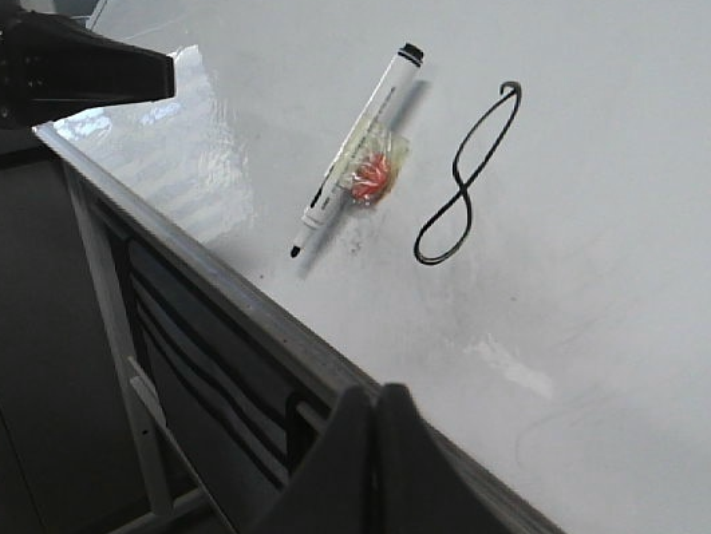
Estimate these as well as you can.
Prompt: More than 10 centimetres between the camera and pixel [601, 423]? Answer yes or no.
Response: Yes

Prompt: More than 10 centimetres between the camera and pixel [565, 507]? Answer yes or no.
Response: Yes

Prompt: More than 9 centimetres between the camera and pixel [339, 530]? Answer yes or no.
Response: No

